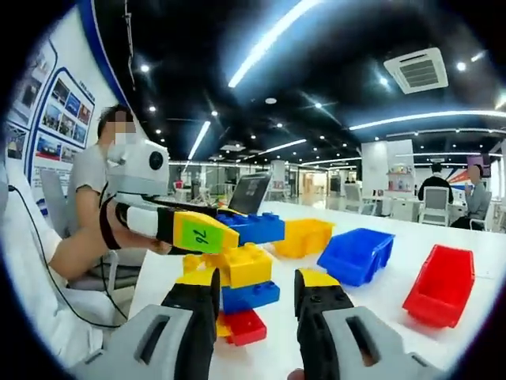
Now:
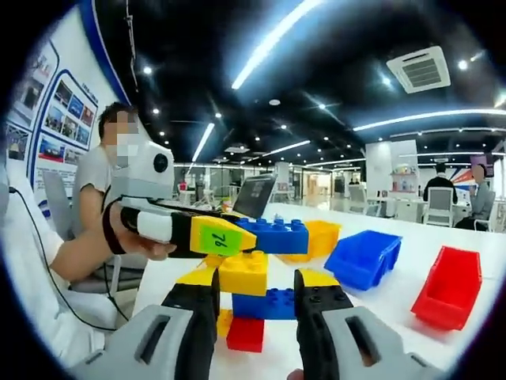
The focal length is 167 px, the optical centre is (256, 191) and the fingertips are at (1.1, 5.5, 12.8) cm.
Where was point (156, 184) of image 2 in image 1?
[150, 181]
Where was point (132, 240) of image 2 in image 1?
[127, 235]
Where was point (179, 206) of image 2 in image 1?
[172, 202]
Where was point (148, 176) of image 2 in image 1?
[143, 173]
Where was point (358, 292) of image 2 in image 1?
[350, 288]
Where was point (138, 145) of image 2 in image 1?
[135, 143]
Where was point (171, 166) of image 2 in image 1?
[166, 164]
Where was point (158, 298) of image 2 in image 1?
[157, 296]
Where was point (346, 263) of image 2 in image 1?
[338, 260]
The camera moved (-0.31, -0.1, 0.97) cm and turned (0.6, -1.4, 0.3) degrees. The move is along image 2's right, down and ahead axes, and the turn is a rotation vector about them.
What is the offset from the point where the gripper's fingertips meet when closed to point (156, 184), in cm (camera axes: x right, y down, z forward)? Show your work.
Match in image 1: (150, 181)
Lens distortion: too large to triangulate
Depth by eye ≈ 16.4 cm
Right of the camera ≈ -11.4 cm
Down from the camera ≈ -0.7 cm
From the fingertips = (right, down, depth) - fingertips = (-11.4, -0.7, 16.4) - (1.1, 5.5, 12.8) = (-12.5, -6.2, 3.6) cm
Would the fingertips close on that exact spot? no
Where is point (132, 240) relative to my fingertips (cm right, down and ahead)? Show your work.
Match in image 1: (127, 235)
Lens distortion: too large to triangulate
Depth by eye ≈ 15.2 cm
Right of the camera ≈ -14.8 cm
Down from the camera ≈ 5.9 cm
From the fingertips = (right, down, depth) - fingertips = (-14.8, 5.9, 15.2) - (1.1, 5.5, 12.8) = (-15.9, 0.4, 2.4) cm
Would the fingertips close on that exact spot? no
